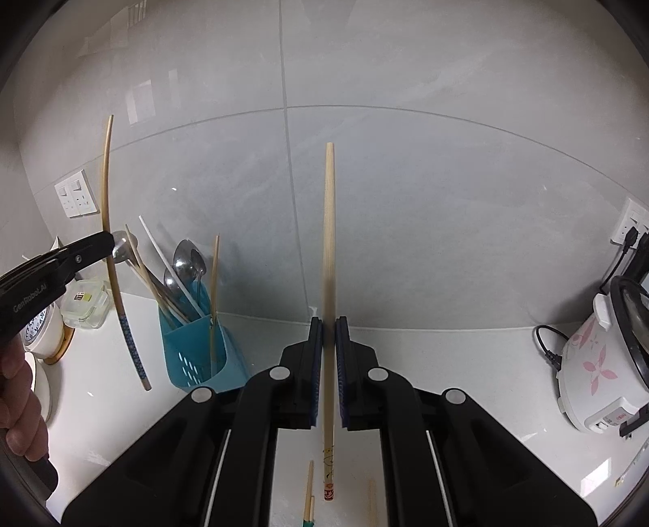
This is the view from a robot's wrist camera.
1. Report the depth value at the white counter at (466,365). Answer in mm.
roughly 353 millimeters
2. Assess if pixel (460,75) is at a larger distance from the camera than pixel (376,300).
no
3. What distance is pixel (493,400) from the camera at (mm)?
roughly 298 millimeters
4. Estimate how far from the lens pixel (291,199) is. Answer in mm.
roughly 271 millimeters
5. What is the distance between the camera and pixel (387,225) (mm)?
roughly 279 millimeters
